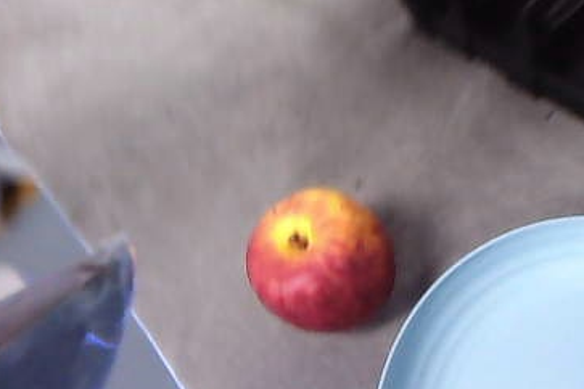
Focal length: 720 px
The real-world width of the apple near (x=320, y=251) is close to 7.7 centimetres.
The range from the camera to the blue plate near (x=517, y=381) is 34.6 centimetres.
